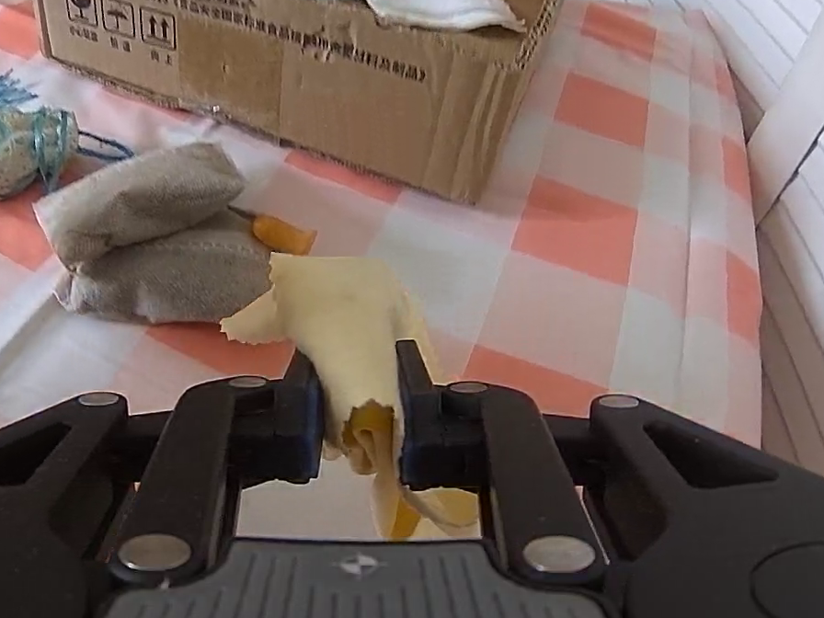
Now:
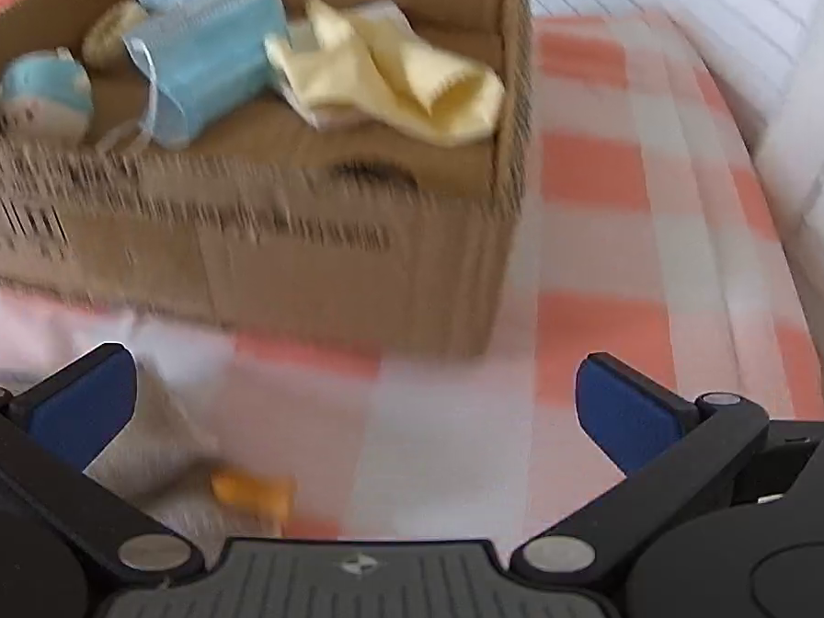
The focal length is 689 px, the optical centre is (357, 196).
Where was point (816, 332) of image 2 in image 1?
[775, 302]
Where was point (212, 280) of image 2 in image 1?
[284, 94]
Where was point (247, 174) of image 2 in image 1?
[333, 7]
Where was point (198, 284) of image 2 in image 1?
[271, 97]
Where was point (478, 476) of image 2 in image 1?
[455, 286]
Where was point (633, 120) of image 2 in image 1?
[648, 84]
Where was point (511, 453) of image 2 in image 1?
[485, 277]
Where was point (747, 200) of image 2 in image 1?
[730, 165]
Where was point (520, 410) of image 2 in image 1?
[499, 250]
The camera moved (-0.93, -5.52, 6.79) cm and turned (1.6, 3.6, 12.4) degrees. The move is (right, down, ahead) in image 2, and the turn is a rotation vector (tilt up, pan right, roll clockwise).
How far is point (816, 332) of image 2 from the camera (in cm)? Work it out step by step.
Match in image 1: (775, 302)
Lens distortion: too large to triangulate
Depth by eye ≈ 32.1 cm
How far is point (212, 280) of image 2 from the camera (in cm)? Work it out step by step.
Match in image 1: (284, 94)
Lens distortion: small
Without the rotation = (284, 94) rotated by (-1.6, -3.6, -12.4) degrees = (222, 135)
Shift in y = 135 − 280 = -145 px
Pixels from centre = 135 − 196 = -61 px
Depth = (focal length × move down − pixels from centre × move ahead) / shift = (689 × (-5.52) − (-61) × 6.79) / (-145) = (-3803.28 − (-414.19)) / (-145) = -3389.09 / (-145) = 23.4 cm
